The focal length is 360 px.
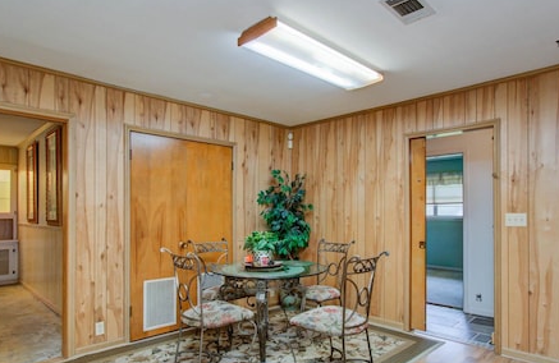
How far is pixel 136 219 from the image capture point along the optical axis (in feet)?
12.0

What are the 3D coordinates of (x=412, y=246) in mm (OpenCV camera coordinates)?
(1460, 717, 3880)

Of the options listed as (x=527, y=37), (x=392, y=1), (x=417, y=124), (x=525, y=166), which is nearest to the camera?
(x=392, y=1)

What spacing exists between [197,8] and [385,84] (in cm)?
195

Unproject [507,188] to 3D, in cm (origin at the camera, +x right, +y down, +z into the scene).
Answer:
(206, 7, 323)

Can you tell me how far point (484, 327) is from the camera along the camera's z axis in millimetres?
3891

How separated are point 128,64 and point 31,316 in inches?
141

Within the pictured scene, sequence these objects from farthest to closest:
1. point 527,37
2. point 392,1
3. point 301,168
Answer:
point 301,168, point 527,37, point 392,1

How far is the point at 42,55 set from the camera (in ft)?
9.54

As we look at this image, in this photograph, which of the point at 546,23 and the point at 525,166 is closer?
the point at 546,23

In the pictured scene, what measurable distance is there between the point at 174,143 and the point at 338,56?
2073 mm

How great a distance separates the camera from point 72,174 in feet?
10.8

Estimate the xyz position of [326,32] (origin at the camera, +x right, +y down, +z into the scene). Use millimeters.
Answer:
(326, -1006, 2557)

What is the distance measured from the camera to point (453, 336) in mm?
3595

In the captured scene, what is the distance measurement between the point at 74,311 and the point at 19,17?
232cm

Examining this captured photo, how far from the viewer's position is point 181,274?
12.8ft

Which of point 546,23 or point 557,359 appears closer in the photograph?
point 546,23

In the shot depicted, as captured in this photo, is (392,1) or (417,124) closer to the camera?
(392,1)

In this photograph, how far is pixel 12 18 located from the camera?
2399mm

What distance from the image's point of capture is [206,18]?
2385 millimetres

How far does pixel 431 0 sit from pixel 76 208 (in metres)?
3.19

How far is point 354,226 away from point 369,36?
2391 millimetres

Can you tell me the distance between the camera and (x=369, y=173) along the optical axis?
4288 mm
